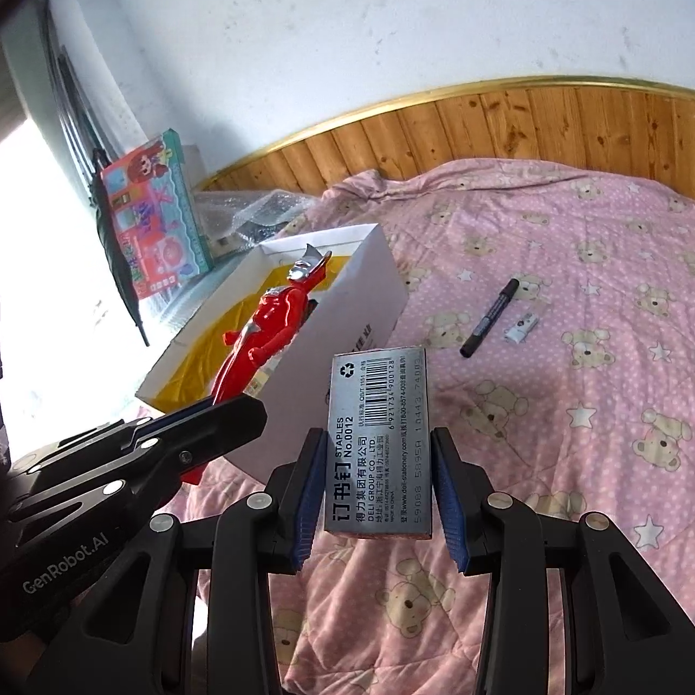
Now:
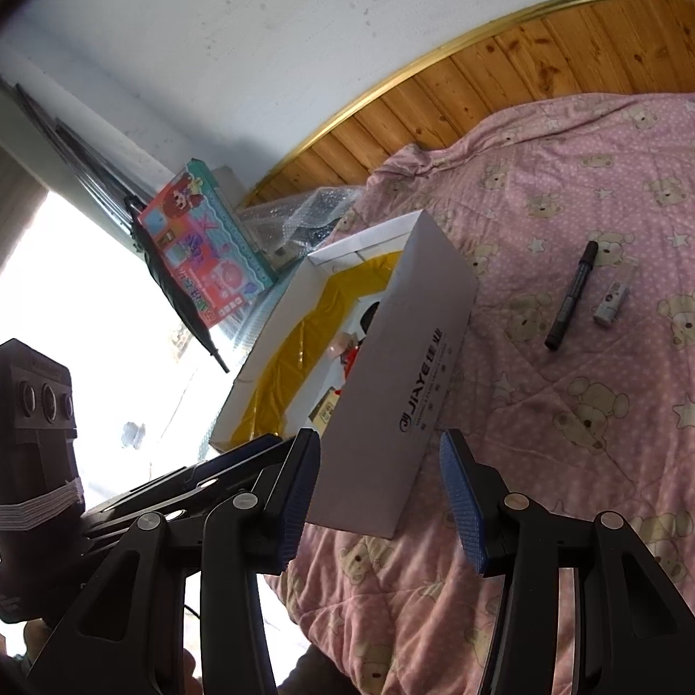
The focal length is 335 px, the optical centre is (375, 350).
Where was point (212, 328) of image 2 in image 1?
[142, 300]
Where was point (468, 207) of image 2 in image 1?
[411, 235]
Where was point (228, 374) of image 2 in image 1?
[149, 347]
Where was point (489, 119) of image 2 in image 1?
[450, 164]
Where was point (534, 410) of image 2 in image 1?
[444, 403]
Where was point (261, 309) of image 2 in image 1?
[193, 291]
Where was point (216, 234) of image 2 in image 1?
[169, 208]
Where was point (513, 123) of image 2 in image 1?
[471, 172]
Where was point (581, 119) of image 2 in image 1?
[532, 181]
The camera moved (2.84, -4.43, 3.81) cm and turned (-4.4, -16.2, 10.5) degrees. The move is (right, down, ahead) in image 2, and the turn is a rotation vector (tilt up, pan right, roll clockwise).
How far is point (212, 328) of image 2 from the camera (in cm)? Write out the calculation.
Match in image 1: (142, 300)
Lens distortion: too large to triangulate
Depth by eye ≈ 101.6 cm
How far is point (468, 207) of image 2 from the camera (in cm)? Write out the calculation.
Match in image 1: (411, 235)
Lens distortion: too large to triangulate
Depth by eye ≈ 48.3 cm
